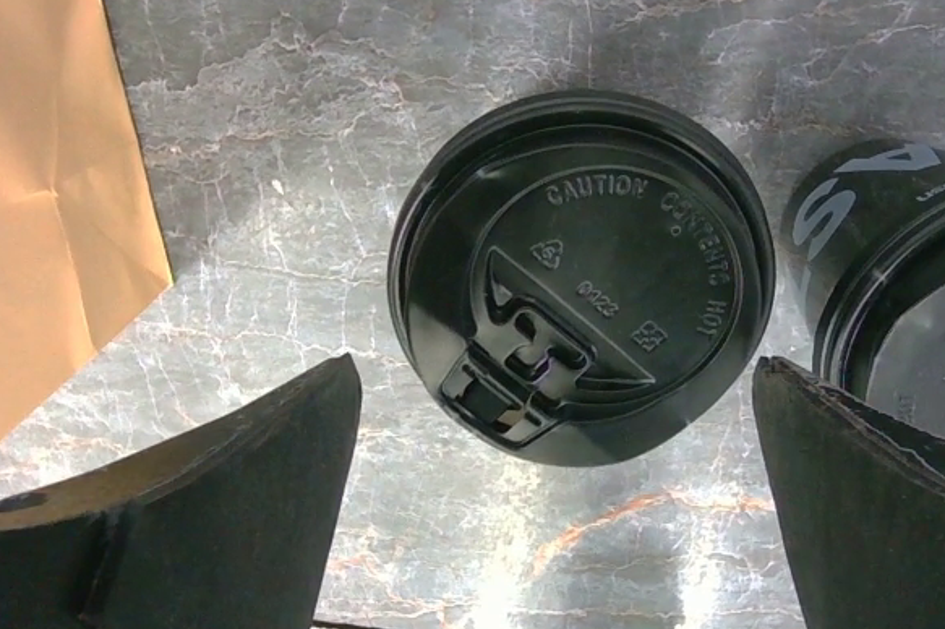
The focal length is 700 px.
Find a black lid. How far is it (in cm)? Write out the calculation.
Location: (582, 273)
Edge pixels: (428, 387), (733, 159)
Span in the image = √((733 - 428)² + (387 - 159)²) = 381 px
Real span ≈ 8.4 cm
Distance = focal length · real span / span in the image = 700 · 8.4 / 381 = 15.4 cm
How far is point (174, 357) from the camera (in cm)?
27.8
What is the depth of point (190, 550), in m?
0.082
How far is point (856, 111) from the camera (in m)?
0.238
